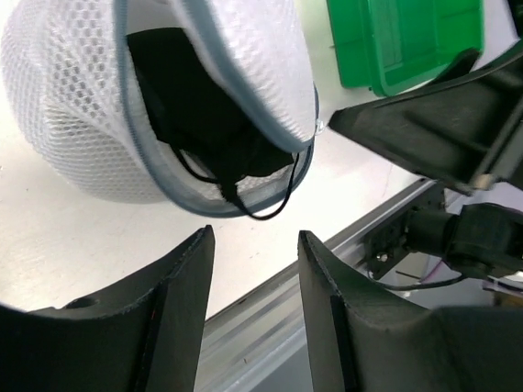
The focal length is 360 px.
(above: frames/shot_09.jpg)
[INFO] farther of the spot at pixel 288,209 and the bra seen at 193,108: spot at pixel 288,209
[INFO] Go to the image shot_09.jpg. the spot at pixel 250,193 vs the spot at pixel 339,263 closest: spot at pixel 339,263
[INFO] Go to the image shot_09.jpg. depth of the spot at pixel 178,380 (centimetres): 10
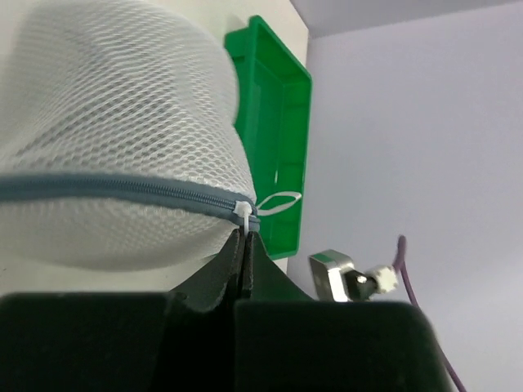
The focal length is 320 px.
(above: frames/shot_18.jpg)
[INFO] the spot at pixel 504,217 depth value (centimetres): 62
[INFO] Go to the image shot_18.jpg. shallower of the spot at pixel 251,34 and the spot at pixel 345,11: spot at pixel 251,34
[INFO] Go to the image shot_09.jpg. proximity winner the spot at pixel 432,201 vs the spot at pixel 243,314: spot at pixel 243,314
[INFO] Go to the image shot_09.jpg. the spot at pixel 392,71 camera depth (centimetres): 45
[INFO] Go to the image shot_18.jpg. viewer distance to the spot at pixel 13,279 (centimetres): 27
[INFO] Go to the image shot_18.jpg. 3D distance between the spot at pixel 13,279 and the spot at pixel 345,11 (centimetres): 79
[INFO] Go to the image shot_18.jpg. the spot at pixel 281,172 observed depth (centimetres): 67
